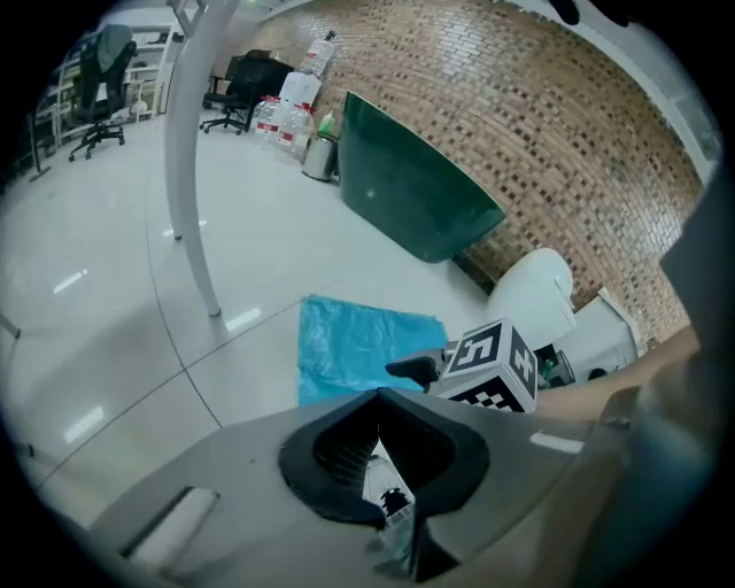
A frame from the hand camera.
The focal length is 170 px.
For this image, is the camera closer to the spot at pixel x=341, y=199 or not, when compared with the spot at pixel x=420, y=185?
Answer:
Nope.
Which is at less depth: the spot at pixel x=244, y=199 or the spot at pixel x=254, y=171?
Answer:
spot at pixel x=244, y=199
Identify the one closer to the camera: the spot at pixel x=373, y=198 or the spot at pixel x=287, y=320.
Answer:
spot at pixel x=287, y=320
what is distance between the spot at pixel x=280, y=206 and the spot at pixel x=420, y=185
[inches] Just the number.
Answer:
25.8
Let me check the distance from the spot at pixel x=287, y=320 to the spot at pixel x=341, y=199. [inches] Just the number.
Answer:
37.1
Find the depth of the spot at pixel x=280, y=206. [inches] Just the number.
Answer:
27.6
